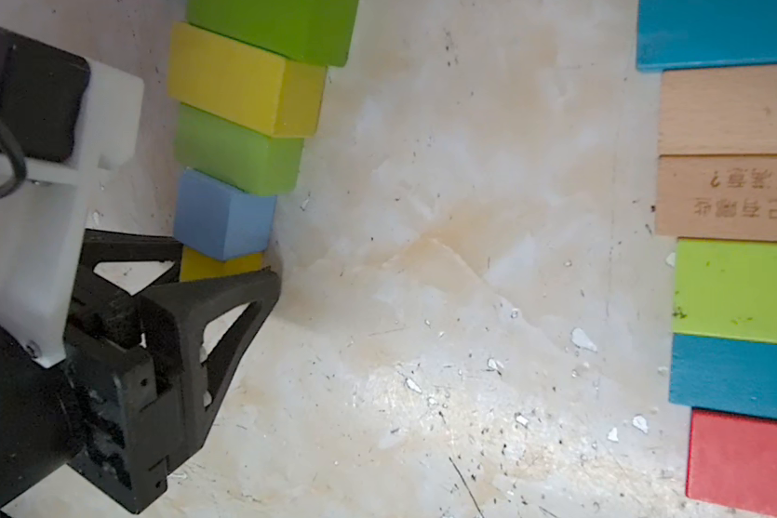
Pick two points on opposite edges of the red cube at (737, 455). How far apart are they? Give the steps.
Physical size ≈ 3.0 cm
Endpoints: (731, 507), (743, 416)
Apparent size = √((743 - 731)² + (507 - 416)²) = 92 px
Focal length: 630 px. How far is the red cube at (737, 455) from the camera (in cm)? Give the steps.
Depth = focal length · physical size / apparent size = 630 · 3.0 / 92 = 20.5 cm
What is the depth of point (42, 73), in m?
0.183
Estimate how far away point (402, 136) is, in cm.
25.7
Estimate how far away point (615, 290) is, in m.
0.232
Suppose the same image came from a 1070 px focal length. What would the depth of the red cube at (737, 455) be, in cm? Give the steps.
Depth = focal length · physical size / apparent size = 1070 · 3.0 / 92 = 34.9 cm
